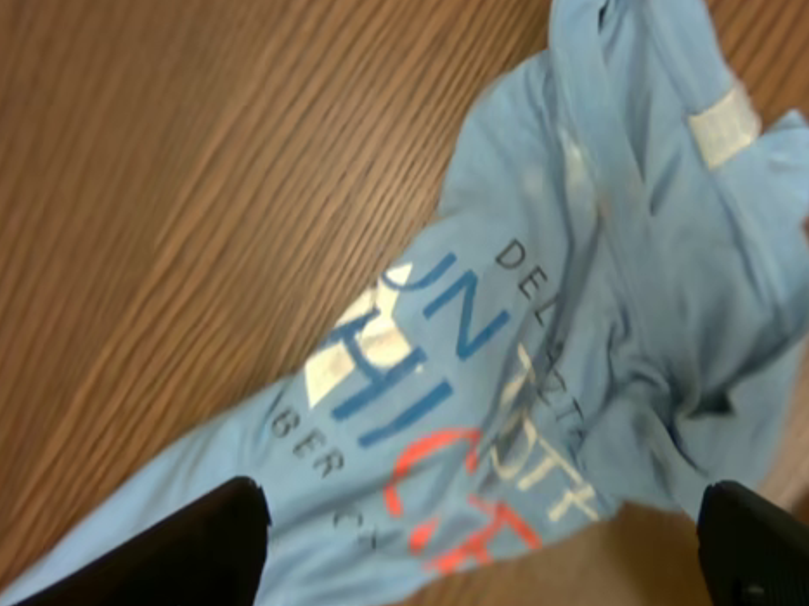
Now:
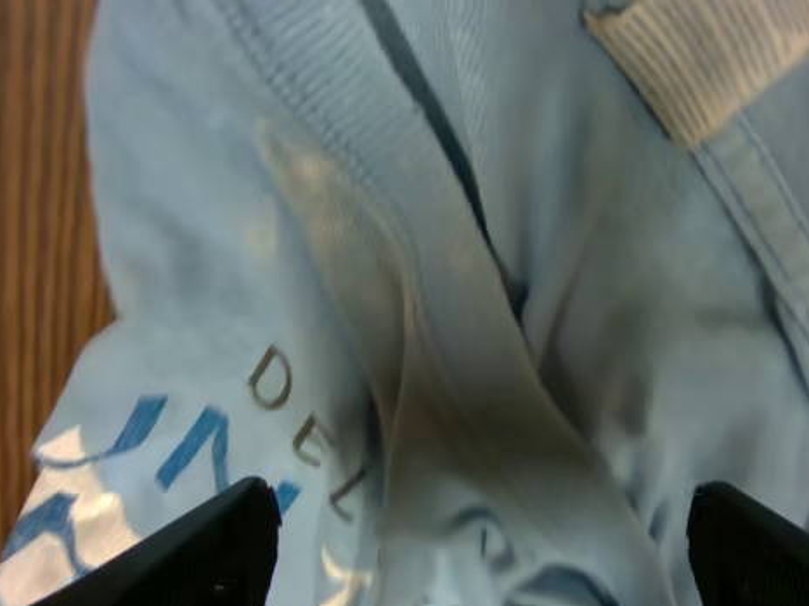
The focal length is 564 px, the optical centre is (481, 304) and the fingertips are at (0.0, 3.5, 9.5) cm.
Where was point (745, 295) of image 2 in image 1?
[726, 234]
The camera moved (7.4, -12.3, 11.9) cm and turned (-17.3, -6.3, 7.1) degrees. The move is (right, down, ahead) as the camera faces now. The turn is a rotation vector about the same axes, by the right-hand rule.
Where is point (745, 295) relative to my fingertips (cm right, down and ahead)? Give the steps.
In image 1: (726, 234)
Lens distortion: small
Without the rotation = (726, 234) rotated by (17.3, 6.3, -7.1) degrees = (810, -2)
Disparity in y = -2 - 295 = -297 px
Pixels from centre = -2 - 304 = -306 px
Depth = (focal length * move down - pixels from centre * move ahead) / disparity = (564 * (-12.3) - (-306) * 11.9) / (-297) = (-6937.2 - (-3641.4)) / (-297) = -3295.8 / (-297) = 11.1 cm
Right of the camera = (x - centre x) * depth / focal length = (745 - 481) * 11.1 / 564 = 5.2 cm
Down from the camera = (y - centre y) * depth / focal length = (295 - 304) * 11.1 / 564 = -0.2 cm
From the fingertips = (right, down, depth) - fingertips = (5.2, -0.2, 11.1) - (0.0, 3.5, 9.5) = (5.2, -3.7, 1.6) cm
Between the fingers? no
